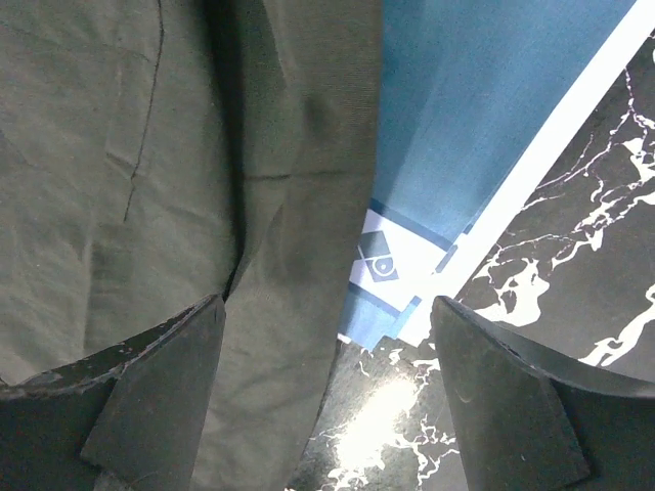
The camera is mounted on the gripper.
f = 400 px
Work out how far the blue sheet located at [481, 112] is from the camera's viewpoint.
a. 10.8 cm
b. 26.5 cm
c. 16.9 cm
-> c.
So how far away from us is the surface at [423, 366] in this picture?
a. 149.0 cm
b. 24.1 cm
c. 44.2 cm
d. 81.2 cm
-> b.
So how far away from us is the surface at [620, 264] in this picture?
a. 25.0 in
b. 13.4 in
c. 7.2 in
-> c.
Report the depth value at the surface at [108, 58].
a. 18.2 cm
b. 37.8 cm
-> a.
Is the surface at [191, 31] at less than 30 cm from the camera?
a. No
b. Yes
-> b.
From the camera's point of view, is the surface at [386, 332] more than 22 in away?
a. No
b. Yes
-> a.
